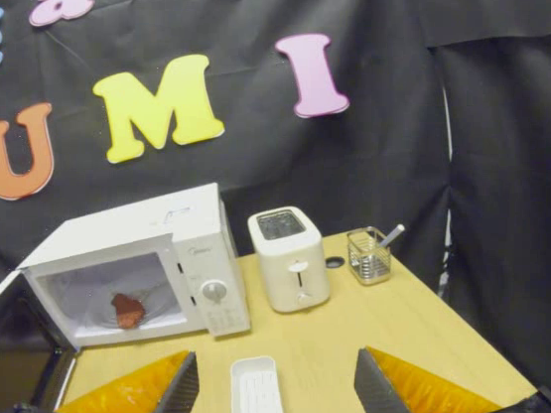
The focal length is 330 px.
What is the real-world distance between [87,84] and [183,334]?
0.85 m

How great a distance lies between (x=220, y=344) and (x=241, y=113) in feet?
2.32

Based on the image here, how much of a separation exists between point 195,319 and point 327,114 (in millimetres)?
738

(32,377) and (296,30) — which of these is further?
(296,30)

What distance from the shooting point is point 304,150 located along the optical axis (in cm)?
93.4

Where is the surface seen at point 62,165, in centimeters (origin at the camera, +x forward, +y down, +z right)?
(80.8, -16.1, -65.5)

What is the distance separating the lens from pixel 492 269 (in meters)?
0.85

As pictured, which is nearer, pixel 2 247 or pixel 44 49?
pixel 44 49

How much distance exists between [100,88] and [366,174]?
0.89 meters

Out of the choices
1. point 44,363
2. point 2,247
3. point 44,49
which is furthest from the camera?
point 2,247

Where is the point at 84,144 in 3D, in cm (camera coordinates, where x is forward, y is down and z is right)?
(81.6, -22.8, -57.3)

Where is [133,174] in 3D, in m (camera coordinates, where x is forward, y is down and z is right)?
(0.878, -0.117, -0.424)

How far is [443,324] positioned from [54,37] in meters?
1.35

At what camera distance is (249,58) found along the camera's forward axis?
86.3cm

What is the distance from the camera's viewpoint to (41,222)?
82.2 centimetres

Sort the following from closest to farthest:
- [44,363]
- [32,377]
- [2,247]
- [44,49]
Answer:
[32,377], [44,363], [44,49], [2,247]

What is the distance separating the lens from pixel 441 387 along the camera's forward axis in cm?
8.7

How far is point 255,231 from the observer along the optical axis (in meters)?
0.66

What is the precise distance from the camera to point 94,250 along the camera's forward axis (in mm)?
466

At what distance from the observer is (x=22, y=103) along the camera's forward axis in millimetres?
720

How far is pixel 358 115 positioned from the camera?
925 millimetres

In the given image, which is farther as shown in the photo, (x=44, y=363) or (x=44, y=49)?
(x=44, y=49)

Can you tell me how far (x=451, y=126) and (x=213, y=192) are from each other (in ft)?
2.63
